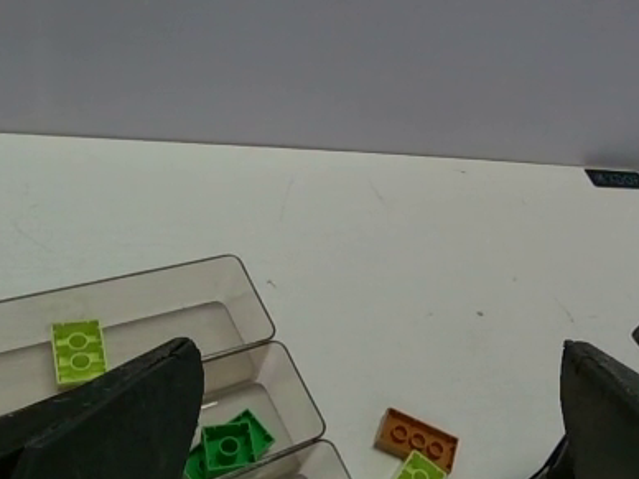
Horizontal move in the image needed to bring the orange lego @ (404, 433) to the green brick @ (78, 346): left.
Looking at the image, the green brick @ (78, 346) is positioned relative to the orange lego @ (404, 433) in this vertical direction: up.
